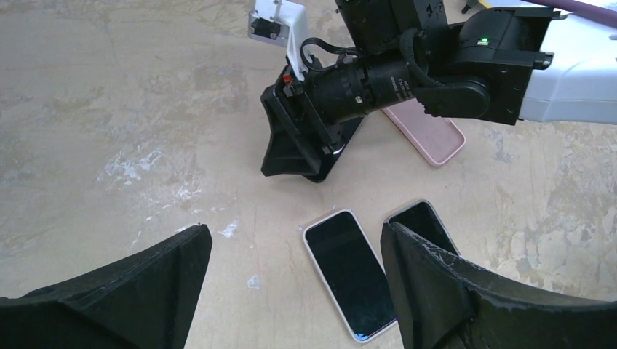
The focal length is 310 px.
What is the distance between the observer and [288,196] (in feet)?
1.34

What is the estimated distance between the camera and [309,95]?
298 millimetres

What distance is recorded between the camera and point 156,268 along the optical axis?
95mm

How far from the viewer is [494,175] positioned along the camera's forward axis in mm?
476

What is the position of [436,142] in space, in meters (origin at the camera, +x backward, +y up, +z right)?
(-0.476, 0.054, 0.189)

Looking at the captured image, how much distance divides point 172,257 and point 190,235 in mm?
18

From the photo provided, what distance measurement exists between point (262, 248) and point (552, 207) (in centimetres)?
44.3

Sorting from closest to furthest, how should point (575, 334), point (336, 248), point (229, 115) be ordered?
point (575, 334)
point (336, 248)
point (229, 115)

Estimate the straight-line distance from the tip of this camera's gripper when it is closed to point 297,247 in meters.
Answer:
0.25

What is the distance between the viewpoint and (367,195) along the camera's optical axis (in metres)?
0.43

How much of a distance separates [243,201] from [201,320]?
143mm

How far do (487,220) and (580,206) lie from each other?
0.17 meters

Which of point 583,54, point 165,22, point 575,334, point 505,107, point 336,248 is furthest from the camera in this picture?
point 165,22

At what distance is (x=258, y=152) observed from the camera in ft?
1.38

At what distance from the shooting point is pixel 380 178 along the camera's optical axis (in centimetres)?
44.1

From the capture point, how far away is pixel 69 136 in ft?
1.26

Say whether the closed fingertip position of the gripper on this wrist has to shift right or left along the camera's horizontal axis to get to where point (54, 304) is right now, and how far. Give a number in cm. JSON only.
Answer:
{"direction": "left", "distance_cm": 4.1}

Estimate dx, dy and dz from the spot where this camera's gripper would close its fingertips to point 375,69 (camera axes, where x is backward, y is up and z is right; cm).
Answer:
(-13.1, 12.1, 6.3)

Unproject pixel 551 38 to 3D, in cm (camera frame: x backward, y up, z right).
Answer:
(-20.8, 9.3, 16.0)

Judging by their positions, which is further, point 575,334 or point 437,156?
point 437,156

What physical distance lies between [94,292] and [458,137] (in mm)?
506

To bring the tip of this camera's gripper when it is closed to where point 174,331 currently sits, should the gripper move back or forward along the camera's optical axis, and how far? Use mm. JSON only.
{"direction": "back", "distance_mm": 41}

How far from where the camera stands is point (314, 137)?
13.01 inches

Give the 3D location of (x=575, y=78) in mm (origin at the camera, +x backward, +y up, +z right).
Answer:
(-197, 63, 167)

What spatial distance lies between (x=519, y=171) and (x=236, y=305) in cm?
46.0

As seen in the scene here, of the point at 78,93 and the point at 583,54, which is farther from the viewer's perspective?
the point at 78,93
